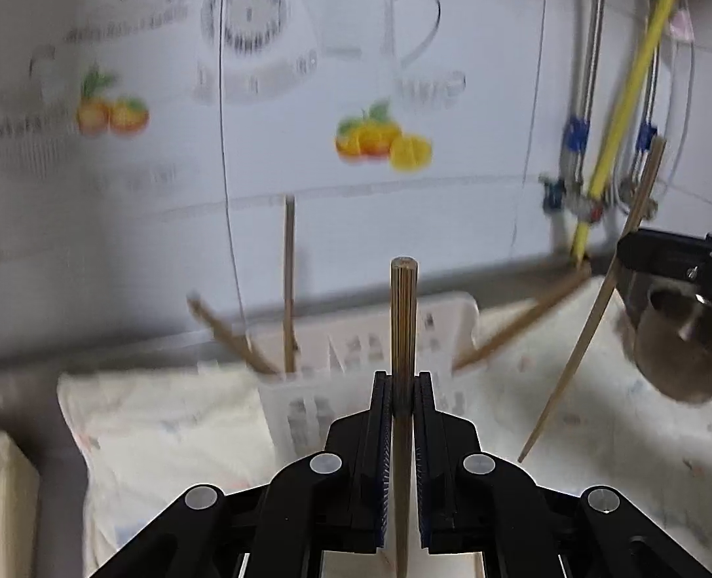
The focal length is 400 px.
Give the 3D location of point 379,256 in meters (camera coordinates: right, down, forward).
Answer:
(0.024, -0.034, 0.418)

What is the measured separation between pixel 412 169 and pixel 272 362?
22.4cm

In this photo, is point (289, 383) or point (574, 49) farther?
point (574, 49)

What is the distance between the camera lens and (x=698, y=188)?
456 millimetres

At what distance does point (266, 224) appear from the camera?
1.179 ft

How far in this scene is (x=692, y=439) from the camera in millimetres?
333

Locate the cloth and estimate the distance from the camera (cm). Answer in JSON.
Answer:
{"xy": [170, 416], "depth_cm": 35.3}

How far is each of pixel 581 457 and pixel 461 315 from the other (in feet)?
0.675

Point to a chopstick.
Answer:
[403, 331]

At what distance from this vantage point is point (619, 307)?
1.804ft

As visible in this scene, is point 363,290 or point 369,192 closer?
point 369,192

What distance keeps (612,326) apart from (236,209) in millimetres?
554

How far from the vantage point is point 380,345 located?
35.7 centimetres

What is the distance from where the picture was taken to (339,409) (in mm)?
298

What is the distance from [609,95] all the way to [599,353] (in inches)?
14.21

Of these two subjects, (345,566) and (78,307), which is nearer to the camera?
(345,566)

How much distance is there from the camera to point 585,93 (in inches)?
14.21

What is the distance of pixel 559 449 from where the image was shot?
36.3cm

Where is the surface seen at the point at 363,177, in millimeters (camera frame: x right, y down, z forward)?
(6, -105, 369)

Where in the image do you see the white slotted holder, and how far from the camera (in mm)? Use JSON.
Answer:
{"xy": [333, 356], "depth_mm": 345}
